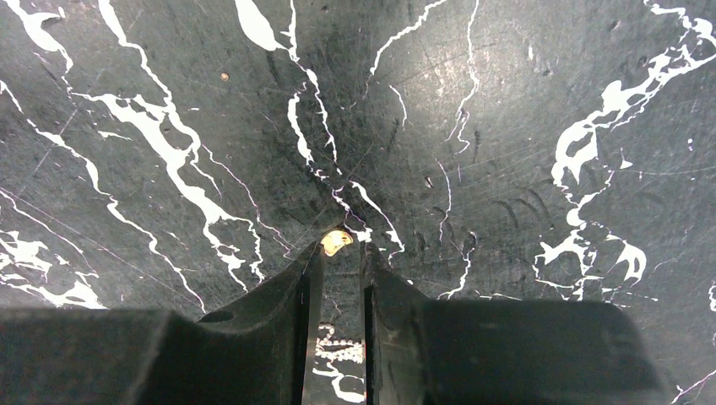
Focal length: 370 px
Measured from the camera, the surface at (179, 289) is 18.7 cm away.
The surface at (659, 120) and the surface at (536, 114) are 4.6 cm apart.
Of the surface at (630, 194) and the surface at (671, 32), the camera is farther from the surface at (630, 194).
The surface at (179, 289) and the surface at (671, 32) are 22.7 cm apart.
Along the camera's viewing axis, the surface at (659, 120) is 13.3 cm out.
